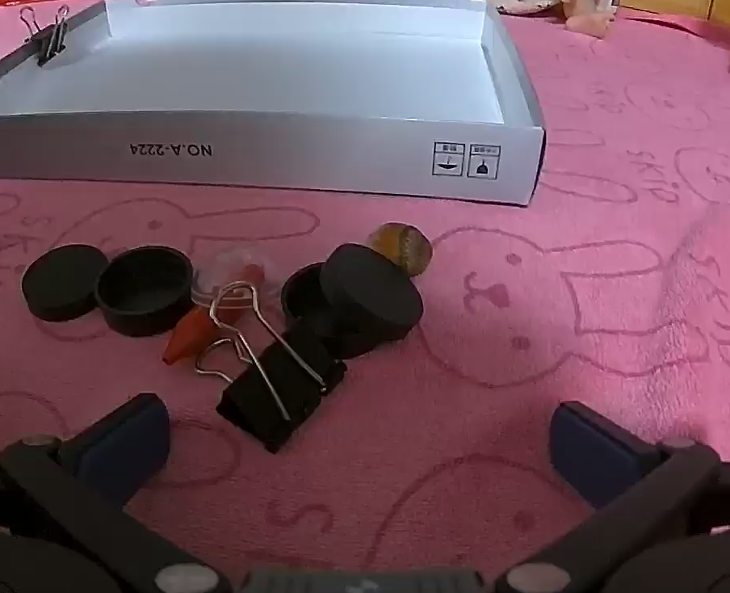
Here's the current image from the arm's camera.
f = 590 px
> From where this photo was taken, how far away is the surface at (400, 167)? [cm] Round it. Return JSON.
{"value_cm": 24}
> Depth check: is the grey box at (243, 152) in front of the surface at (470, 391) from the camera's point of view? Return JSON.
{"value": false}
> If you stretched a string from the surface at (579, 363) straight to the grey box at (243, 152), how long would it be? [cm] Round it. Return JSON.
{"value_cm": 15}
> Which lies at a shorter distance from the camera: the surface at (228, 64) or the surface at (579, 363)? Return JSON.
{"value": "surface at (579, 363)"}
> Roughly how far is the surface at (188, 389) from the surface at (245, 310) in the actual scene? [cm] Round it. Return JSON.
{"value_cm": 3}
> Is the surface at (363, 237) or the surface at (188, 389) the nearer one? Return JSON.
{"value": "surface at (188, 389)"}
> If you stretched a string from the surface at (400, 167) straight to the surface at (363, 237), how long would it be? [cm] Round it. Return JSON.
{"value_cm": 3}
